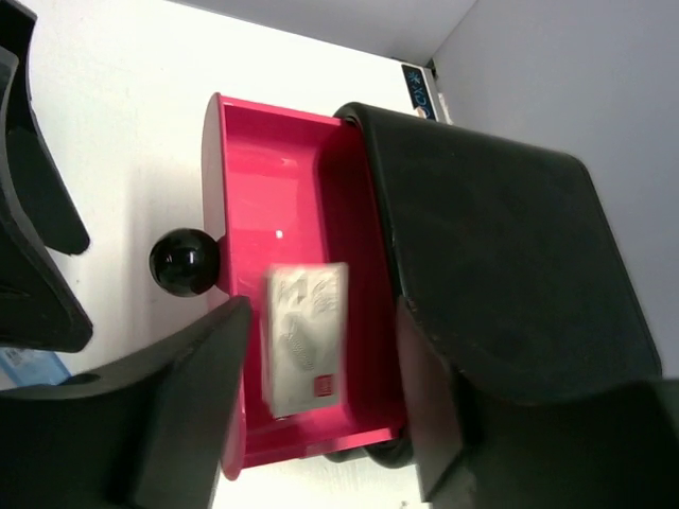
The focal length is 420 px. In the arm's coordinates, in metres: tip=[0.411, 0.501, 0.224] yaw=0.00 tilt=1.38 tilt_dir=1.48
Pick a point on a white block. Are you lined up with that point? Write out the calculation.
White block: pixel (306, 337)
Where the gripper would land if it went straight down: (303, 321)
Gap right in the image ≈ 0.003 m
Gap up in the image ≈ -0.006 m
Image right, in the arm's axes = (cos(yaw), sin(yaw)) = (cos(0.00), sin(0.00)) = (1.000, 0.000)
Image up, in the arm's axes = (-sin(yaw), cos(yaw)) = (0.000, 1.000)
Move = gap right × image right + gap up × image up = 0.003 × (1.000, 0.000) + (-0.006) × (0.000, 1.000) = (0.003, -0.006) m
New position = tip + move = (0.411, 0.501) + (0.003, -0.006) = (0.414, 0.495) m
Distance to move = √(0.003² + (-0.006)²) = 0.007 m
Lined up (within 0.02 m)? 0.007 < 0.02, so yes
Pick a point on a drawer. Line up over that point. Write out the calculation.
Drawer: pixel (255, 170)
Where the gripper would land if it went straight down: (303, 321)
Gap right in the image ≈ -0.017 m
Gap up in the image ≈ 0.100 m
Image right, in the arm's axes = (cos(yaw), sin(yaw)) = (cos(0.00), sin(0.00)) = (1.000, 0.000)
Image up, in the arm's axes = (-sin(yaw), cos(yaw)) = (0.000, 1.000)
Move = gap right × image right + gap up × image up = -0.017 × (1.000, 0.000) + 0.100 × (0.000, 1.000) = (-0.017, 0.100) m
New position = tip + move = (0.411, 0.501) + (-0.017, 0.100) = (0.394, 0.601) m
Distance to move = √((-0.017)² + 0.100²) = 0.101 m
Already lined up (within 0.02 m)? 0.101 ≥ 0.02, so no
